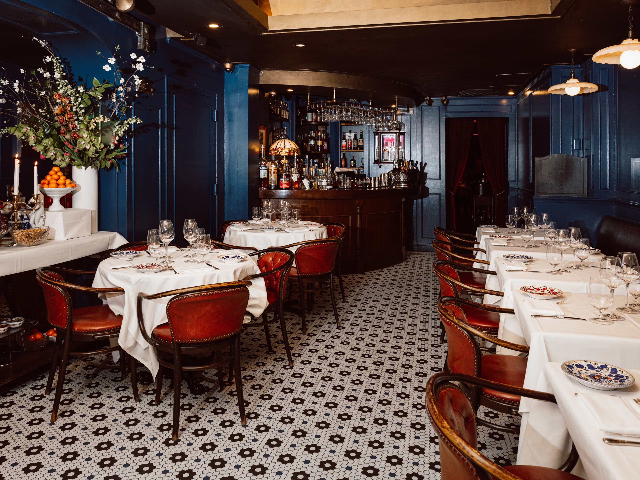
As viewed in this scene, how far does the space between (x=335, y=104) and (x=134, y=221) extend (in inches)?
179

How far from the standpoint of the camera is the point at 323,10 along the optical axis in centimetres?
552

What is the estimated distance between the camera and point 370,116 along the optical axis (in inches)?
336

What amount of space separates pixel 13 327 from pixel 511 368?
3444 millimetres

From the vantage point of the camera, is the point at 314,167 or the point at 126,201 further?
the point at 314,167

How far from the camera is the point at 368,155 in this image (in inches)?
407

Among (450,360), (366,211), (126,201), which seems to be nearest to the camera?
(450,360)

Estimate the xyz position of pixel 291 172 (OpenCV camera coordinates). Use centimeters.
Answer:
(-48, -114, 820)

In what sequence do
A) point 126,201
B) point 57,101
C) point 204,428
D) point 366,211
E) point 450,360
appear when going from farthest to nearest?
point 366,211, point 126,201, point 57,101, point 204,428, point 450,360

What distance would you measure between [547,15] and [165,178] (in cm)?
446

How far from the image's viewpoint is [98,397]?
337 cm

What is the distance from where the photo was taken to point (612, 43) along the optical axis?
5816mm

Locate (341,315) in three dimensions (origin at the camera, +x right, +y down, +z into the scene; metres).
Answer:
(0.24, 0.85, 5.45)

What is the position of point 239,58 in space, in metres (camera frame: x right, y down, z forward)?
(-1.12, -2.50, 6.70)

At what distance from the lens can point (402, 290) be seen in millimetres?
6598

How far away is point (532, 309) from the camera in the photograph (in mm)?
2383

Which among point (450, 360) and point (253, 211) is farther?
point (253, 211)

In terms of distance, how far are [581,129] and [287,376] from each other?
559 cm

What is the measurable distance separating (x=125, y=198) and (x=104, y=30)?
5.24 ft

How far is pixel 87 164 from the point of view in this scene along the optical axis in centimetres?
450

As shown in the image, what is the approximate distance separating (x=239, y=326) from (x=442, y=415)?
1927 mm

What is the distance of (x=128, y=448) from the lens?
273 centimetres
